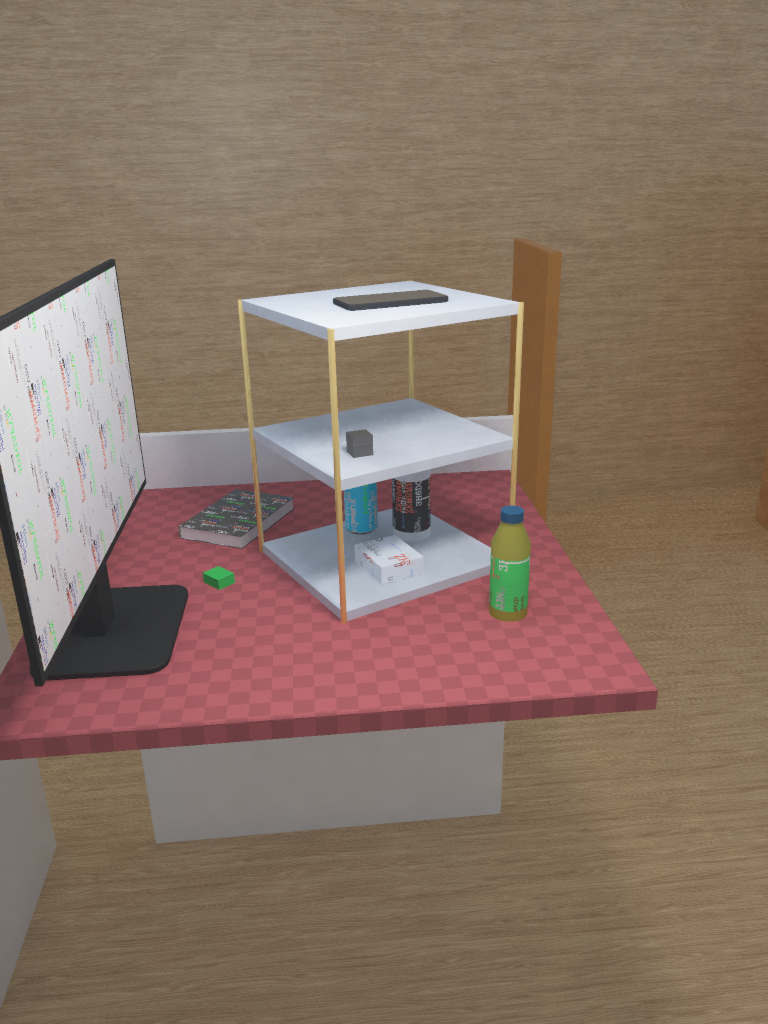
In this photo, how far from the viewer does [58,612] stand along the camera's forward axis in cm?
89.1

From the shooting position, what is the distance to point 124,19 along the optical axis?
108.12 inches

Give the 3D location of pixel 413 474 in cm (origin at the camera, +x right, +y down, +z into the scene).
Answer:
(4.5, -5.7, 129.4)

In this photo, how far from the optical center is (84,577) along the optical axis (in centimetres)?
98.9

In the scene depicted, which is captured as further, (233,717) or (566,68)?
(566,68)

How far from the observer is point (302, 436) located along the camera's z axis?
48.41 inches

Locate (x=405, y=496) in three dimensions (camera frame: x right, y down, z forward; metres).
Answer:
(0.033, -0.024, 1.310)

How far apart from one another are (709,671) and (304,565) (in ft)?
5.639

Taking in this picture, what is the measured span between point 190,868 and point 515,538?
124.4 cm

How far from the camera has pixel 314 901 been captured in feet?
5.866

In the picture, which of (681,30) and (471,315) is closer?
(471,315)

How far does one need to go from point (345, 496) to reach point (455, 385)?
7.202 ft

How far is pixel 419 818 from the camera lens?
6.543ft

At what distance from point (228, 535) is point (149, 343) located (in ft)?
6.579

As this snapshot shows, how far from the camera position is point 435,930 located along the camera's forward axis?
5.627 ft

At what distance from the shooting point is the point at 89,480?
1028mm

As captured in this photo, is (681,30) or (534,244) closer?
(534,244)
